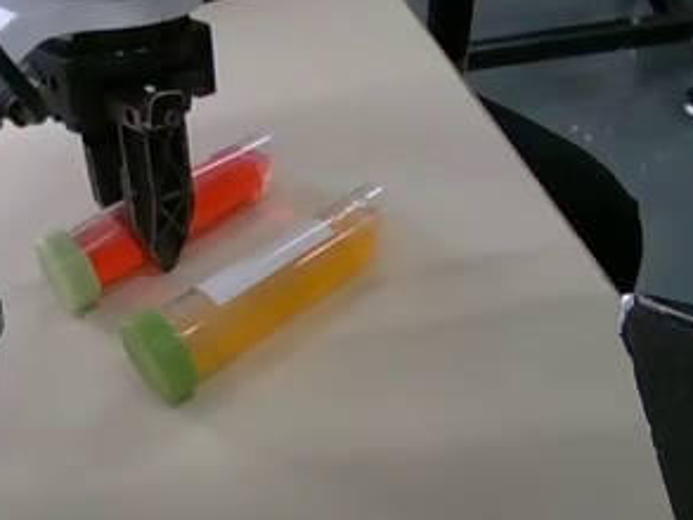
Prompt: Can you tell how far the red tube at pixel <216, 197> is from the camera in inches? Answer in a sentence.
Response: Looking through the camera, the red tube at pixel <216, 197> is about 16.8 inches away.

Prompt: Estimate the true distance between the red tube at pixel <216, 197> and the spot at pixel <467, 107>. Answer in inches. Answer in a sentence.
Response: The direct distance between the red tube at pixel <216, 197> and the spot at pixel <467, 107> works out to 5.8 inches.

Prompt: In terms of distance to the camera, which is greater: the spot at pixel <112, 336> or the spot at pixel <81, 74>? Answer in a sentence.
Response: Out of the spot at pixel <112, 336> and the spot at pixel <81, 74>, the one further from the camera is the spot at pixel <112, 336>.

Prompt: what depth is the spot at pixel <95, 48> at
Answer in inches. Answer in a sentence.
Response: From where the picture was taken, the spot at pixel <95, 48> is about 13.3 inches away.

